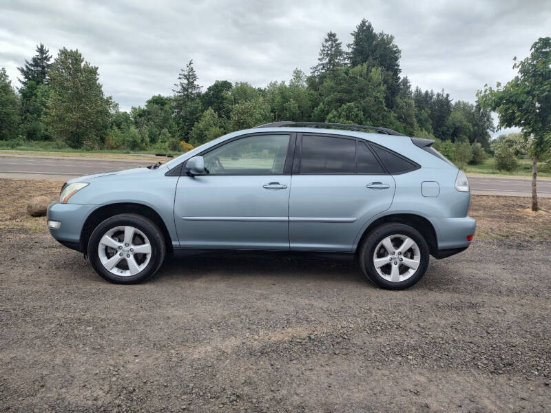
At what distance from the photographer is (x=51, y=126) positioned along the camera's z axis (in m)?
44.3

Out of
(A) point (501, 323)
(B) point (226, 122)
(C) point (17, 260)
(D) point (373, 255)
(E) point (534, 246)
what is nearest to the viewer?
(A) point (501, 323)

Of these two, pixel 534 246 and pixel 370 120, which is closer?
pixel 534 246

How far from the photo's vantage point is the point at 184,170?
451cm

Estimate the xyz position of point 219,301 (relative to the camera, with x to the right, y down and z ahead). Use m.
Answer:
(-0.54, 0.91, 3.98)

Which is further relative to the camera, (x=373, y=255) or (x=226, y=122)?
(x=226, y=122)

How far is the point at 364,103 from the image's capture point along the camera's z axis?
58.1 metres

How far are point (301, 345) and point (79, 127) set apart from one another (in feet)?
154

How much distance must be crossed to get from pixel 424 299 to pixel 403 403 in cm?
201

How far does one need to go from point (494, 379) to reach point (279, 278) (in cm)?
252

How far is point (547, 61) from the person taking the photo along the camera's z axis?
8164 mm

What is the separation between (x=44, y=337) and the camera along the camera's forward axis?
3.10m

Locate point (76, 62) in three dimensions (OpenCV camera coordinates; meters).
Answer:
(-20.97, -15.23, 43.62)

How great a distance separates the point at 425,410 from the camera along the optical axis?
2336mm

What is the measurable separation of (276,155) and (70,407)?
3.08m

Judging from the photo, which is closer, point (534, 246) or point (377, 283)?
point (377, 283)

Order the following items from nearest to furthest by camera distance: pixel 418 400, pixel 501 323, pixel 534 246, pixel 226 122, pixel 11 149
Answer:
pixel 418 400, pixel 501 323, pixel 534 246, pixel 11 149, pixel 226 122

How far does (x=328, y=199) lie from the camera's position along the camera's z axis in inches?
172

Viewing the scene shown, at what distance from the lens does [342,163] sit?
4543 millimetres

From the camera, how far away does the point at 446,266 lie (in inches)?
220

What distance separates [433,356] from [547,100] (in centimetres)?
760

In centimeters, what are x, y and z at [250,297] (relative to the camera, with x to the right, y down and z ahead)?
(-25, 90, 412)

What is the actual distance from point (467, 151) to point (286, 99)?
1557 inches
